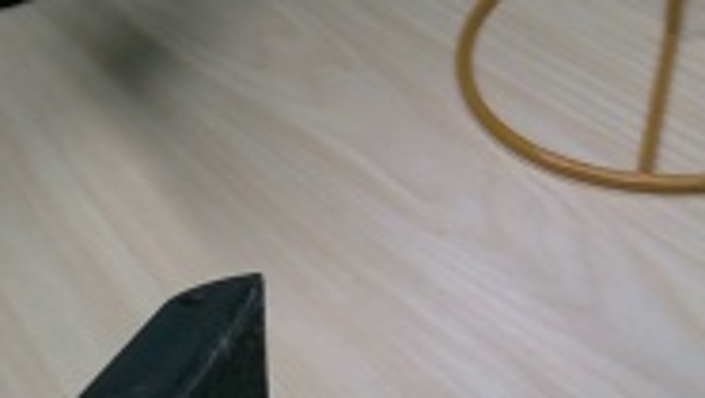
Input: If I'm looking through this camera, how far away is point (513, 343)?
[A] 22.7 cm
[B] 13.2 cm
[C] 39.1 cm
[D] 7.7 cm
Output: [A] 22.7 cm
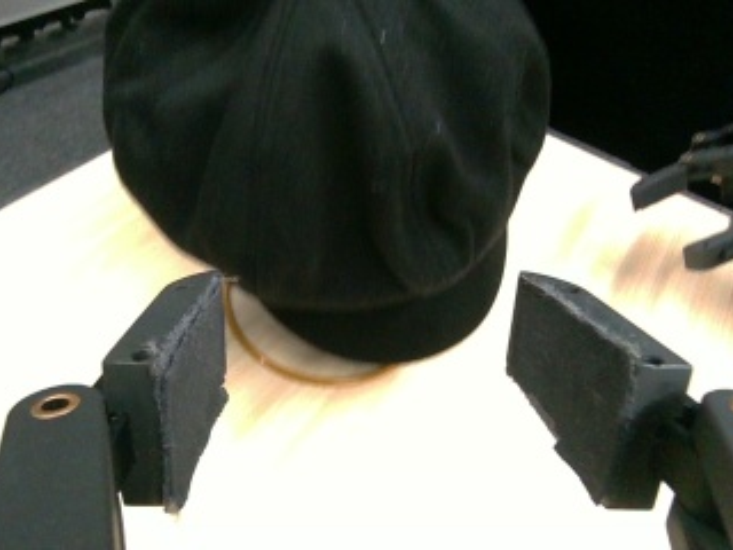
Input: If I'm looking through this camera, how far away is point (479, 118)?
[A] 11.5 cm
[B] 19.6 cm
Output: [B] 19.6 cm
